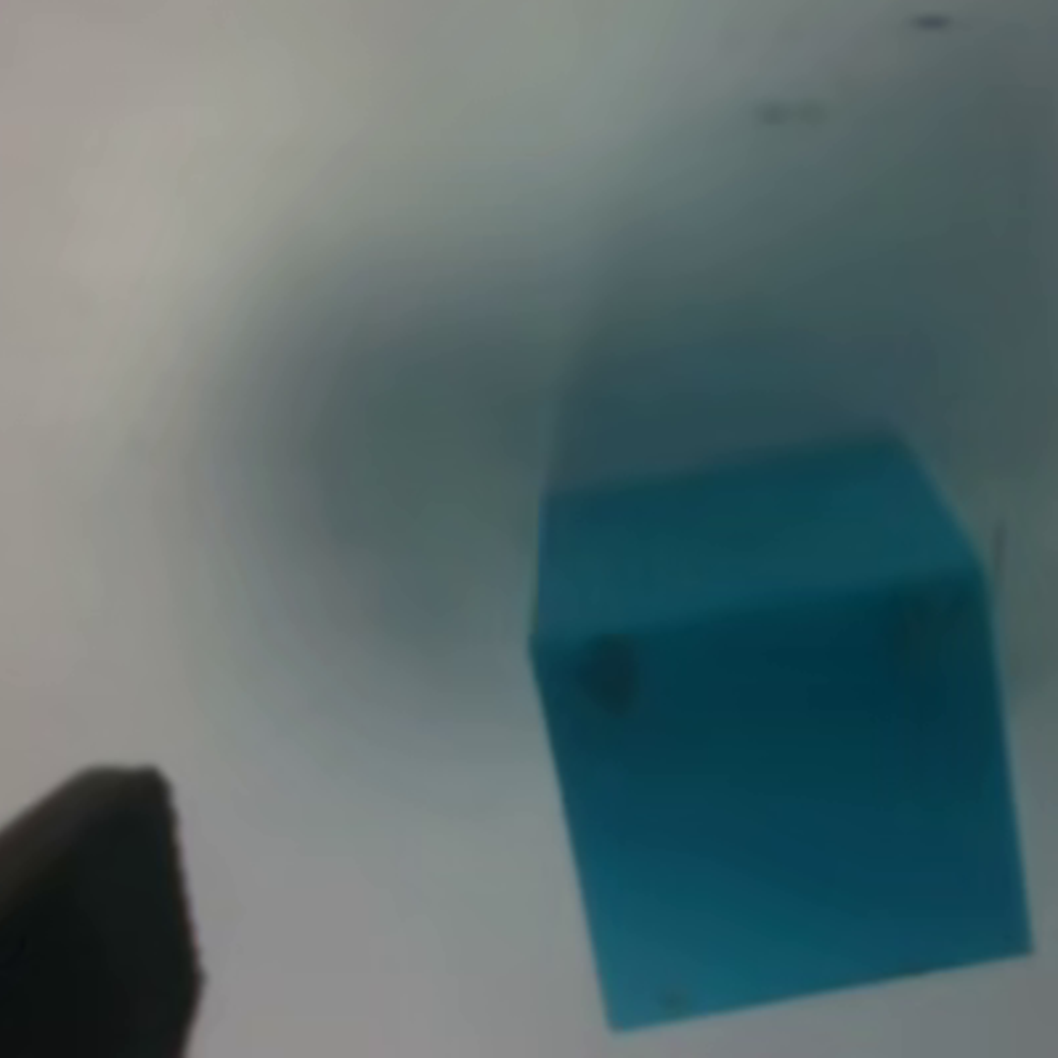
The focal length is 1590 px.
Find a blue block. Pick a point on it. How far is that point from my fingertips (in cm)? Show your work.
Where the fingertips would meet: at (764, 841), depth ≈ 12.0 cm
Blue block: at (764, 661), depth ≈ 13.8 cm
Forward = object depth − fingertip depth = 13.8 − 12.0 = 1.8 cm
Right of the fingertips ≈ 0.1 cm
Down from the fingertips ≈ -1.1 cm
Distance = √(forward² + right² + down²) = √(1.8² + 0.1² + (-1.1)²) = 2.1 cm
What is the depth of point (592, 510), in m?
0.17
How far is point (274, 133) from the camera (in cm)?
16.2
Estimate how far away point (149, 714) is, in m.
0.17
